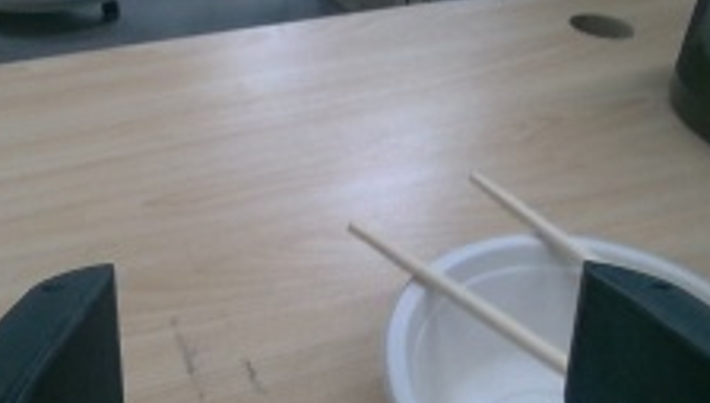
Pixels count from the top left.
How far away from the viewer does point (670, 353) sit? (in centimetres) 8.6
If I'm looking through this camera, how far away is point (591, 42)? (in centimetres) 54.0
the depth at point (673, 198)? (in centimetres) 38.0
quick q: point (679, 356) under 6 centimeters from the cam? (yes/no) no
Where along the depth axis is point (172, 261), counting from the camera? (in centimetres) 29.5
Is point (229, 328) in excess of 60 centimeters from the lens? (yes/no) no
